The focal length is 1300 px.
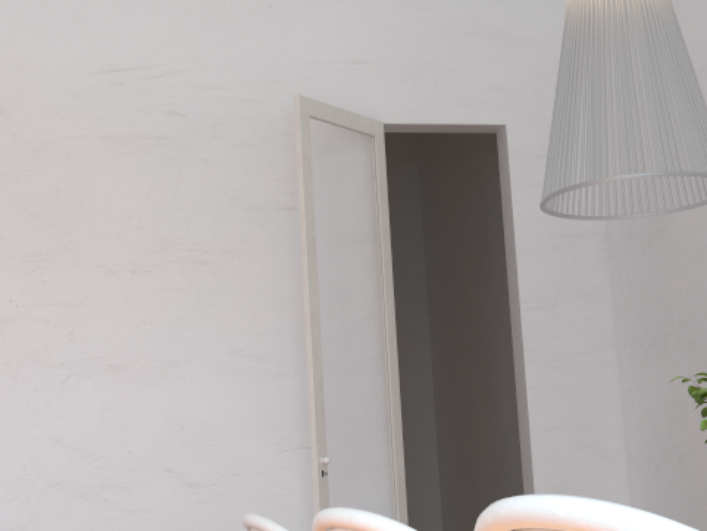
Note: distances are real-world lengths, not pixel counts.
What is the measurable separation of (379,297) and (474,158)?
1.83 meters

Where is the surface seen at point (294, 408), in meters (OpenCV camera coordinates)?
(-0.19, 0.46, 4.17)

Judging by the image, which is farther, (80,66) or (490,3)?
(490,3)

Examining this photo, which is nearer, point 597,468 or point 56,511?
point 56,511

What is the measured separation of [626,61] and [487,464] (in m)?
3.80

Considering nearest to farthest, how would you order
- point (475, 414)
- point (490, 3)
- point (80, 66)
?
1. point (80, 66)
2. point (490, 3)
3. point (475, 414)

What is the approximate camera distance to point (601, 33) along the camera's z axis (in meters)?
2.01

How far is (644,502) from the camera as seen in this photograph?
4.26 m

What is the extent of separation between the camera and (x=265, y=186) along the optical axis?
429 centimetres

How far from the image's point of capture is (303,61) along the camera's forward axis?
4.41 metres

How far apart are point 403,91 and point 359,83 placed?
155 millimetres

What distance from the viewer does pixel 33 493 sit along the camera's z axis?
394 cm

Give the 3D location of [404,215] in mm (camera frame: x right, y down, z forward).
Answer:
(263, -256, 6728)

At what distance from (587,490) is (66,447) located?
5.59 ft

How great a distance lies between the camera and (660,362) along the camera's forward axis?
414 centimetres

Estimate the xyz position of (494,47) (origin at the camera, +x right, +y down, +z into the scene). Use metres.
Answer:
(0.49, -0.76, 4.57)

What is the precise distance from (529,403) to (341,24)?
143cm

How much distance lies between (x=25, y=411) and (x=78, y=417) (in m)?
0.16

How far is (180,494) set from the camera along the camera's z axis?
159 inches

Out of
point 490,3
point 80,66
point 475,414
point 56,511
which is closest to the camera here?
point 56,511

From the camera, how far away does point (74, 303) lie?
408 centimetres

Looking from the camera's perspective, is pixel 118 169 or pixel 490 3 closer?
pixel 118 169

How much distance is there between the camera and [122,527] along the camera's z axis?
157 inches
